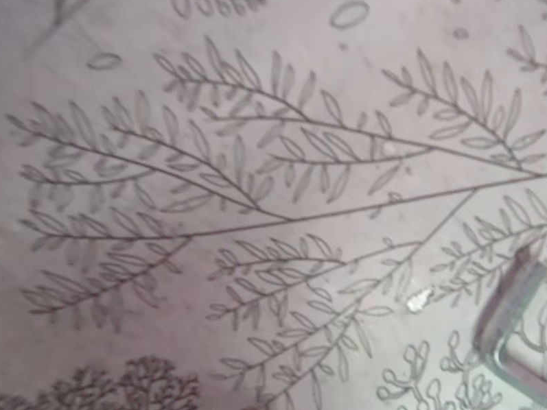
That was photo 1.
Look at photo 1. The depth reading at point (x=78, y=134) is 3 inches.
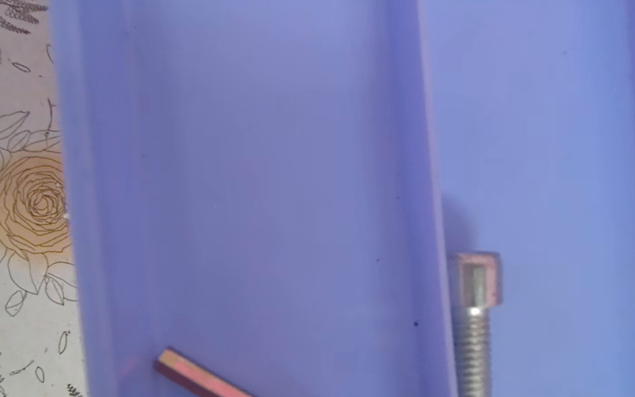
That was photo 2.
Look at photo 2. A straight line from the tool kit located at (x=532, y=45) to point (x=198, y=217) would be 3 inches long.
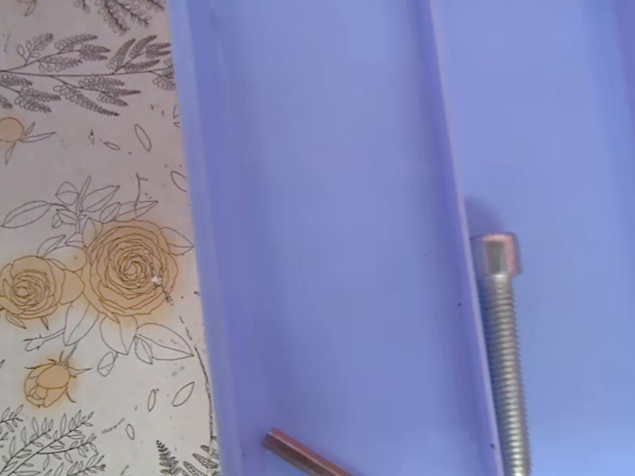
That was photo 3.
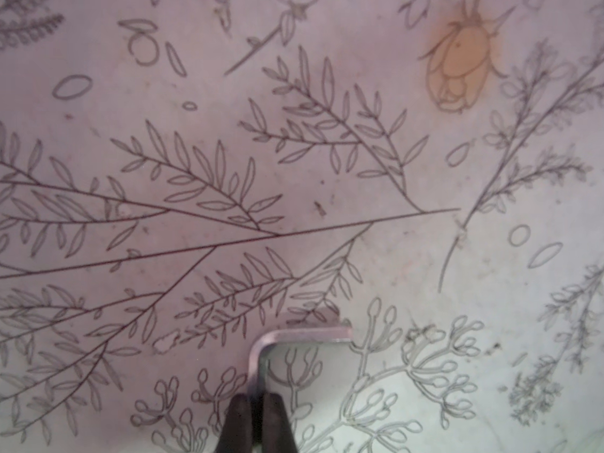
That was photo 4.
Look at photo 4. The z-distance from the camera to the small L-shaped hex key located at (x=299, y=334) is 4 inches.
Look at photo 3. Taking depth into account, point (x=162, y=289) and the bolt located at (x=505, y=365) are 7 inches apart.
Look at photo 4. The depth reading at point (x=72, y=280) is 3 inches.
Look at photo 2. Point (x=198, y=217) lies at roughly 4 inches from the camera.
